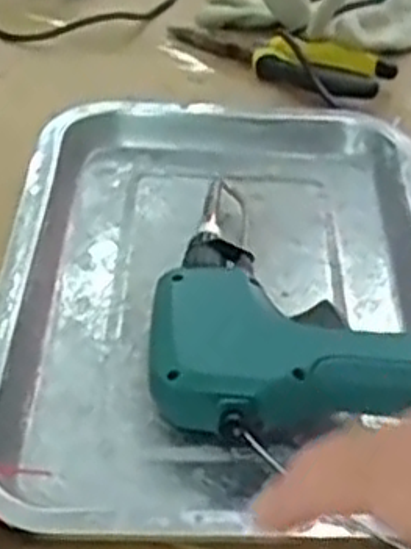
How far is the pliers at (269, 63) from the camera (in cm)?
63.6
